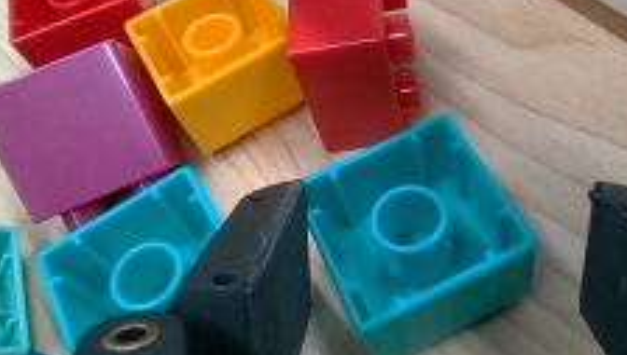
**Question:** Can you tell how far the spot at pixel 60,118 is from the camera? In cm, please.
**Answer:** 13.3 cm

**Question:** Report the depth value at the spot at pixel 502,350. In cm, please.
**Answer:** 10.5 cm

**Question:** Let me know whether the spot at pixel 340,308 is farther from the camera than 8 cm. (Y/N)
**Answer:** Y

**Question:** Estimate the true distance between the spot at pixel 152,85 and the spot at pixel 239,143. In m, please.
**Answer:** 0.023 m

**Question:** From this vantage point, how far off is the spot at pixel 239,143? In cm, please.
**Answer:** 15.0 cm

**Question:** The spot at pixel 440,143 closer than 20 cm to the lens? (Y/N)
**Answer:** Y

